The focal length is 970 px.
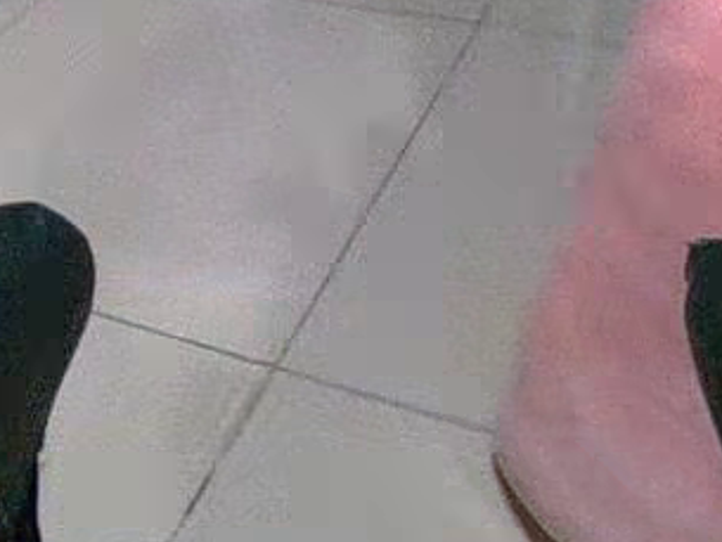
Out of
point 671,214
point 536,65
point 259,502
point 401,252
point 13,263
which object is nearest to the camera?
point 13,263

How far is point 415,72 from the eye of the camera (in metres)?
1.03

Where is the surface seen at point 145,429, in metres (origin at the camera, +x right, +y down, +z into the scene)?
(-0.157, 0.116, 0.714)

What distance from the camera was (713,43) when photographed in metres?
0.45

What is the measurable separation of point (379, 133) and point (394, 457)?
37.5 centimetres

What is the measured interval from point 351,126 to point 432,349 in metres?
0.30

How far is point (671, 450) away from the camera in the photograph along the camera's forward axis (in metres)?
0.50

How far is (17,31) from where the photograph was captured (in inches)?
44.67

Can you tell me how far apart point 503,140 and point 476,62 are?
0.468ft

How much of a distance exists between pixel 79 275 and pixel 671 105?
412mm

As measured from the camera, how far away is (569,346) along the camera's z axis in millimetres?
544

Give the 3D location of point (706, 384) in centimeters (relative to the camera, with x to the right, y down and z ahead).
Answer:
(3.5, 1.1, 10.0)

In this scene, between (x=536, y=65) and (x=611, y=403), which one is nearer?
(x=611, y=403)

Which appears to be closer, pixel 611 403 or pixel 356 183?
pixel 611 403

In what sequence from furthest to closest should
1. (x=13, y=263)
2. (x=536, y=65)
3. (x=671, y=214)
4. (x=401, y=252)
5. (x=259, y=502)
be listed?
1. (x=536, y=65)
2. (x=401, y=252)
3. (x=259, y=502)
4. (x=671, y=214)
5. (x=13, y=263)

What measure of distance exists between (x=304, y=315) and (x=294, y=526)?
0.622ft

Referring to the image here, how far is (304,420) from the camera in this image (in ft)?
2.35

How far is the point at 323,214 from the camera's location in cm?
87.6

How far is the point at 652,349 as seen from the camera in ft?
1.59

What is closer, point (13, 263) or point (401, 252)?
point (13, 263)

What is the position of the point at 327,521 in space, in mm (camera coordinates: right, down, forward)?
(-22, 164, 656)

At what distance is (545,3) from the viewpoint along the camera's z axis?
3.722 feet

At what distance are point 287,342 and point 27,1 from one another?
0.68 meters
